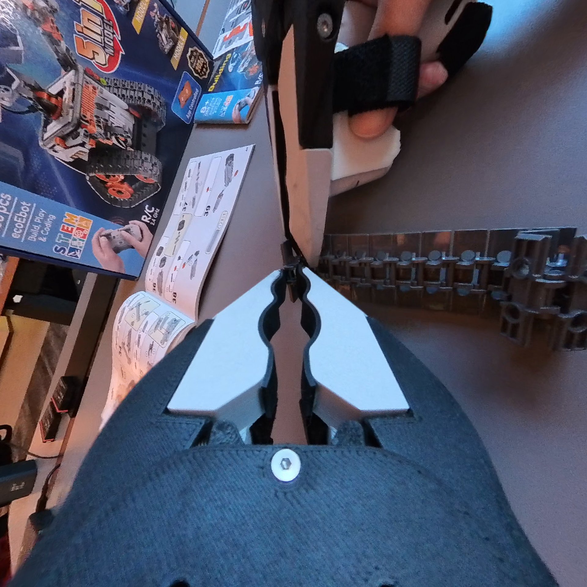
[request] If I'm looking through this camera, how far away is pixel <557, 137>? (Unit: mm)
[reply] 110
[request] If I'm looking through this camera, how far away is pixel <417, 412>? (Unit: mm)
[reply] 63
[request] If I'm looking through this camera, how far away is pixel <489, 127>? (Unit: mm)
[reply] 126
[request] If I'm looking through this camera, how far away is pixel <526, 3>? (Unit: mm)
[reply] 127
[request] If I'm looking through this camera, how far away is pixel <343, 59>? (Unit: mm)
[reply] 102
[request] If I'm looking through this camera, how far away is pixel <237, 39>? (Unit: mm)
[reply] 304
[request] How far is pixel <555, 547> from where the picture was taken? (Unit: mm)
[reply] 87
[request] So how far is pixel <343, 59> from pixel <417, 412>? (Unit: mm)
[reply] 133
